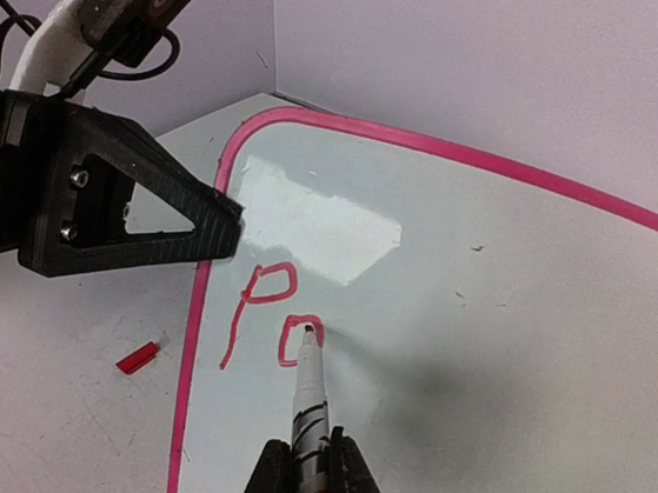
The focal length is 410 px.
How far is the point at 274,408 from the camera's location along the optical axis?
15.5 centimetres

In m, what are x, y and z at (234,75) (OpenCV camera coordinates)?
(-0.189, -0.350, 0.764)

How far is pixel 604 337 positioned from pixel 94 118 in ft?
0.654

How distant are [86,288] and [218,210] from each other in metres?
0.348

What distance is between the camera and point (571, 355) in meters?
0.122

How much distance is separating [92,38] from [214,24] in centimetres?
64.4

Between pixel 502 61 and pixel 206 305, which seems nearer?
pixel 206 305

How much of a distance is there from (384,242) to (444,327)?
3.6 centimetres

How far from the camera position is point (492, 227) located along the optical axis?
0.128 meters

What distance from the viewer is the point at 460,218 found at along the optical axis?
13.1 cm

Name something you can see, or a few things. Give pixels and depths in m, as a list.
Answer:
- marker (311, 393): 0.107 m

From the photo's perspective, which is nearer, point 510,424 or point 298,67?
point 510,424

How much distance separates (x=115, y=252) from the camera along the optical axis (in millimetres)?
136

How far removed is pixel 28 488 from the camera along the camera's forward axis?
0.760 ft

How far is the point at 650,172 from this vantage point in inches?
16.74

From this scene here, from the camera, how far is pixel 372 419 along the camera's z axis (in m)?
0.144

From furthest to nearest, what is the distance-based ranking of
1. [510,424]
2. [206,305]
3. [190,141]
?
[190,141], [206,305], [510,424]

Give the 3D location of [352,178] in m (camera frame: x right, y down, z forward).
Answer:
(0.008, -0.024, 0.140)
